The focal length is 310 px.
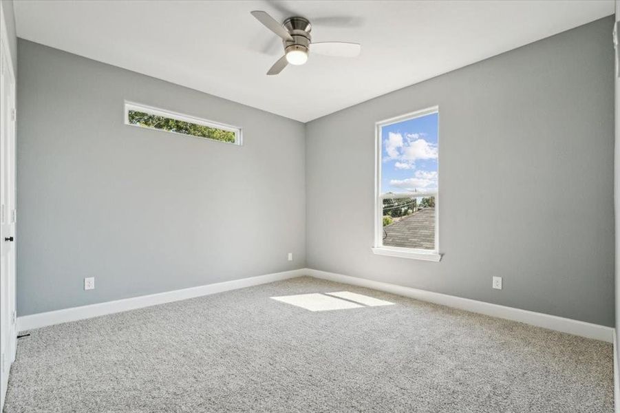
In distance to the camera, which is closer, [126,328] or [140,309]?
[126,328]

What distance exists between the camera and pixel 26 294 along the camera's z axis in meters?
2.71

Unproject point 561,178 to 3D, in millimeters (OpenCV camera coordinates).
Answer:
(2126, -235, 2654)

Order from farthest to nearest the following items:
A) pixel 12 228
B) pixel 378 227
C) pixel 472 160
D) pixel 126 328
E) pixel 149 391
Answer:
pixel 378 227 → pixel 472 160 → pixel 126 328 → pixel 12 228 → pixel 149 391

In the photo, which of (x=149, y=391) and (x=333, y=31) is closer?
(x=149, y=391)

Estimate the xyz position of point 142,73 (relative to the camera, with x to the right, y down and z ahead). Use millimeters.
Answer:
(-1817, -1434, 3402)

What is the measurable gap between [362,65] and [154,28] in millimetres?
1944

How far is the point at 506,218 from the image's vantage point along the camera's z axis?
9.74 feet

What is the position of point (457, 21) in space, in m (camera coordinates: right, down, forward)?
(1.18, -1.48, 2.51)

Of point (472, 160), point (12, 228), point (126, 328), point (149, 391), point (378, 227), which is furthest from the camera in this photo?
point (378, 227)

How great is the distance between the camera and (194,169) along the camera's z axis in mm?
3803

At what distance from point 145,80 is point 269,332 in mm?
2938

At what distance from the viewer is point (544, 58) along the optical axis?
2762 millimetres

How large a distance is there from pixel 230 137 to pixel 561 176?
3633 mm

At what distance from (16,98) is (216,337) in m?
2.63

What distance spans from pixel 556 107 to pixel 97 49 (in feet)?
13.5

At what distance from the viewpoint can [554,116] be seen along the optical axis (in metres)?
2.70

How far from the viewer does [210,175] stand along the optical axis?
3959 millimetres

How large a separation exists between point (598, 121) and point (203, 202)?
3912mm

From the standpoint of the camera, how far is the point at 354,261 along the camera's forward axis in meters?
4.37

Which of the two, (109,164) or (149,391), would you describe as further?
(109,164)

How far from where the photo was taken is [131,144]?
3.33 m

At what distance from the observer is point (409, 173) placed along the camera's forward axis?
3.86m
